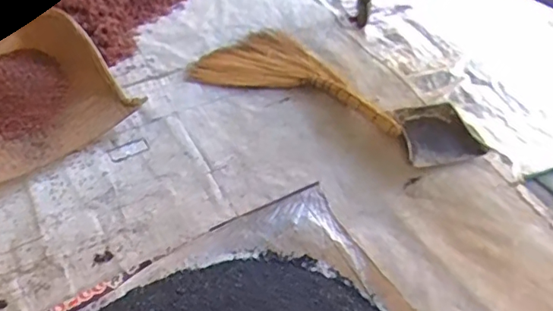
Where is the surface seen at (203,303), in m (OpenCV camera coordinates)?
(-0.172, 0.352, 1.272)

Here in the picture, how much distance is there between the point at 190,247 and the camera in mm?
1409

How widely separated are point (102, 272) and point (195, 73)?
76.4 cm

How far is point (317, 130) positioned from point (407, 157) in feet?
1.002

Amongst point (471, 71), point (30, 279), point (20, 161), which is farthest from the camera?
point (471, 71)

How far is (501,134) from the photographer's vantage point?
5.665ft

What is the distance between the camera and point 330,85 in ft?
5.675

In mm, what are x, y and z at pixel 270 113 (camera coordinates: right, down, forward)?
(-18, -134, 1704)

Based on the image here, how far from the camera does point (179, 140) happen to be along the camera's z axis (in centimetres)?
165.0

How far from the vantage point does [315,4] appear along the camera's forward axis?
82.96 inches

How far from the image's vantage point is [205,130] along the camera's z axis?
168.7 cm

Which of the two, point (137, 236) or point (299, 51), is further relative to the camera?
point (299, 51)

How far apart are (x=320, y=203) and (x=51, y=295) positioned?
0.734 meters

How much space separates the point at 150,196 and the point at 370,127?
27.62 inches

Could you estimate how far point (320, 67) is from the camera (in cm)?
182.8

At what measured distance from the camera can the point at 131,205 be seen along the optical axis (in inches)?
59.11

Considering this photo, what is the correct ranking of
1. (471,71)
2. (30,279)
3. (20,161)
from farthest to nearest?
(471,71), (20,161), (30,279)

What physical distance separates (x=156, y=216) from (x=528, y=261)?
39.59 inches

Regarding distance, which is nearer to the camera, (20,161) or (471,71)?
(20,161)

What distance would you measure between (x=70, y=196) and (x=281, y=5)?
1.110m

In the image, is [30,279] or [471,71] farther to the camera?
[471,71]

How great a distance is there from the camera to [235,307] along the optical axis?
126.0 cm

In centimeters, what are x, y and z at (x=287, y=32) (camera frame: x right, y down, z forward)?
(4.0, -44.6, 194.7)
